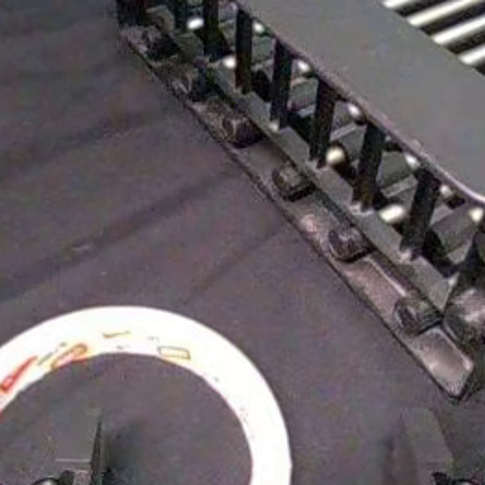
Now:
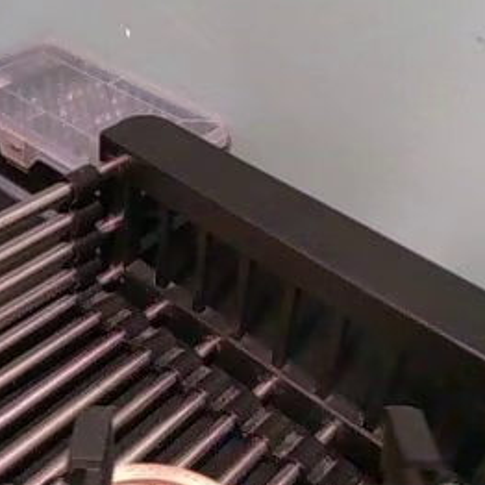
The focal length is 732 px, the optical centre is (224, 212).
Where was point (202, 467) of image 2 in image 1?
out of view
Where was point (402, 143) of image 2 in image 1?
out of view
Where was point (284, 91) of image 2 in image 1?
out of view
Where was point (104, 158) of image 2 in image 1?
out of view
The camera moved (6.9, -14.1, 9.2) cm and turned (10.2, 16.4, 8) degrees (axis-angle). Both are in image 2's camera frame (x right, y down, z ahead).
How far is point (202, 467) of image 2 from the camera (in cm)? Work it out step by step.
Same point in image 1: out of view, so can't triangulate
Estimated depth: about 28.7 cm
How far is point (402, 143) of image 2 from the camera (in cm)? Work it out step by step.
Same point in image 1: out of view, so can't triangulate
Estimated depth: about 34.5 cm
